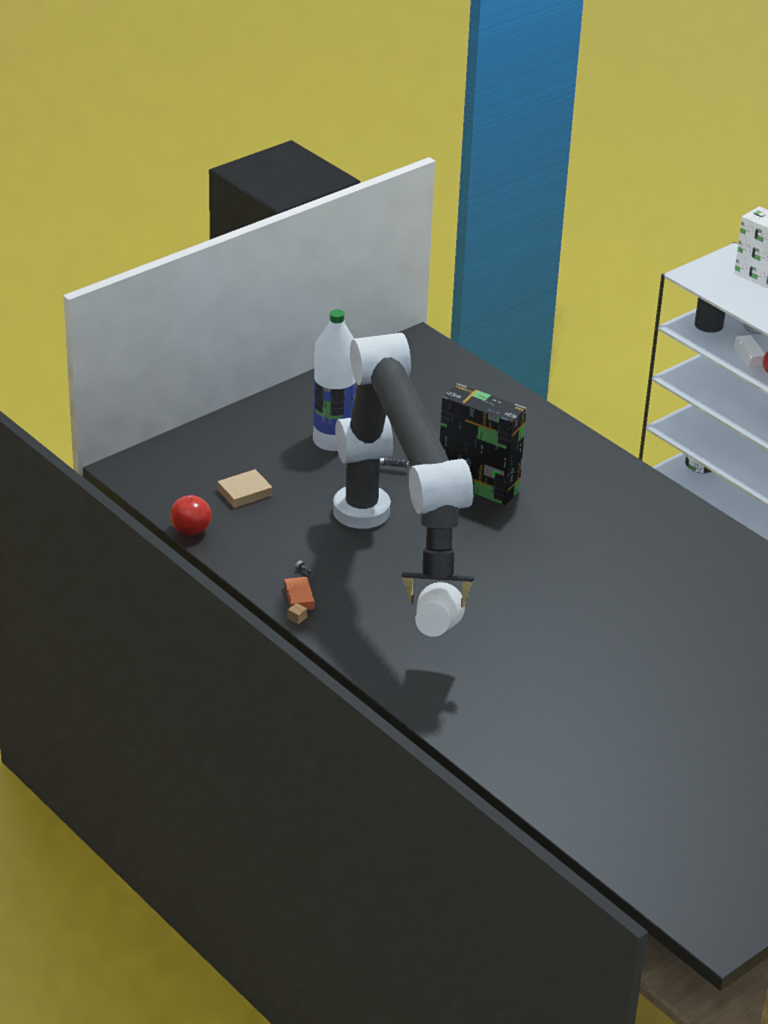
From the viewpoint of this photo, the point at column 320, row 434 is 4.76 meters away.
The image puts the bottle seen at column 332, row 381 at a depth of 4.67 meters.
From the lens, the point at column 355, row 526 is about 4.55 meters away.
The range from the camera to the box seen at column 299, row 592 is 4.35 meters.
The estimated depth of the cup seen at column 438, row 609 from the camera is 4.09 meters.
